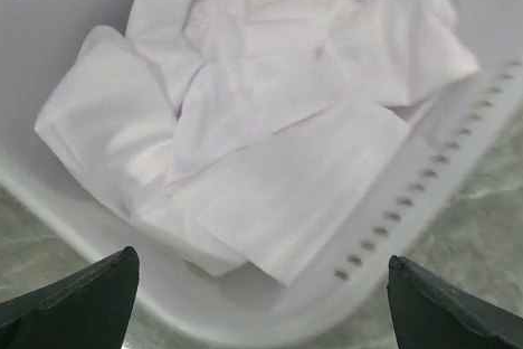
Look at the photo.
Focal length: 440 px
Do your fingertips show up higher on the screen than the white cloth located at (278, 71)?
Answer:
no
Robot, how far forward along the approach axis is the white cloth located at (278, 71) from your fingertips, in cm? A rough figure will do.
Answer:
25 centimeters
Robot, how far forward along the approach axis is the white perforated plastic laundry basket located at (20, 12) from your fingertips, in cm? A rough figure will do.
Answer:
17 centimeters
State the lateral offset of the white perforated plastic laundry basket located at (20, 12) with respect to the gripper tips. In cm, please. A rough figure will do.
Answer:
left: 15 centimeters
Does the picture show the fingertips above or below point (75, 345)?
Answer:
above
